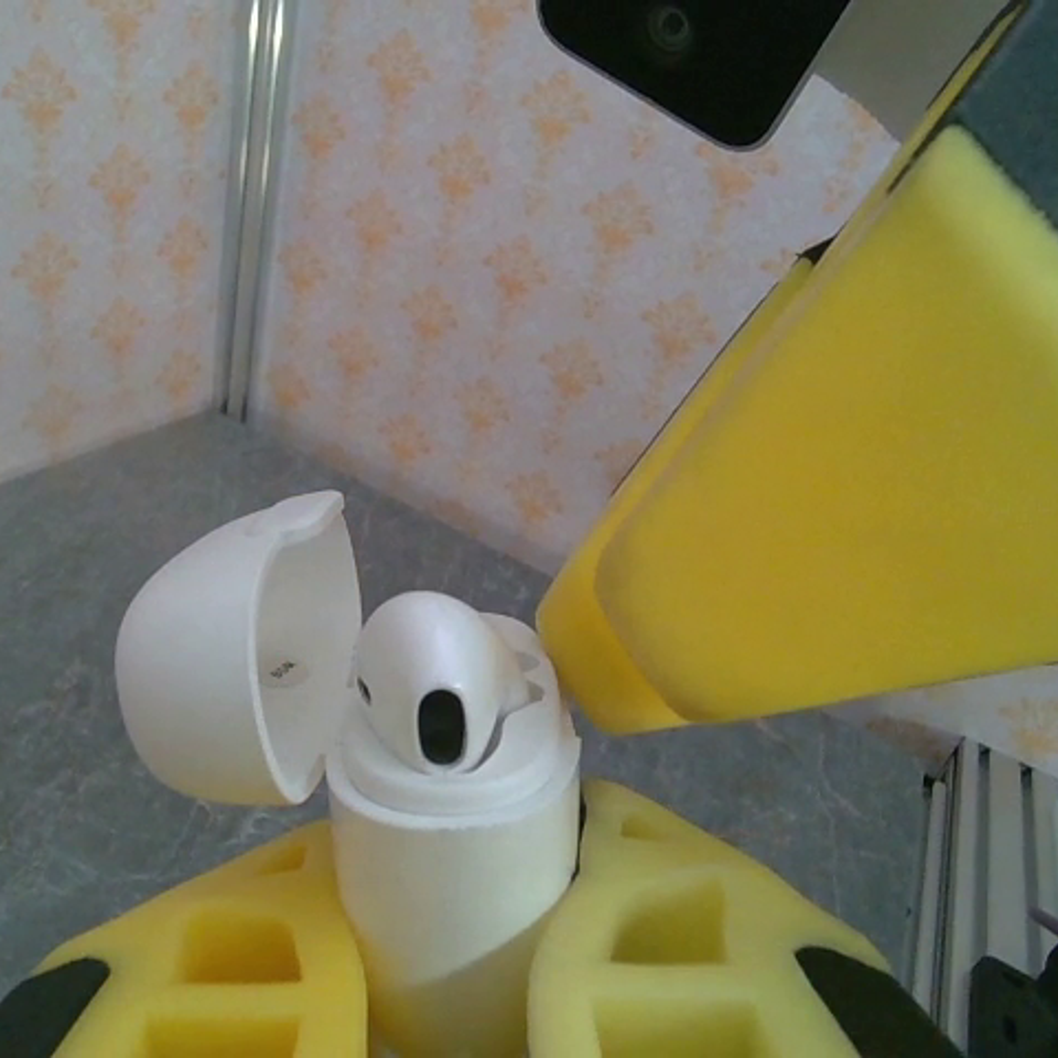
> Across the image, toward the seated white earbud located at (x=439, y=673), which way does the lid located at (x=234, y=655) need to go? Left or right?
right
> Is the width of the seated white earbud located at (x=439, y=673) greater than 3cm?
no
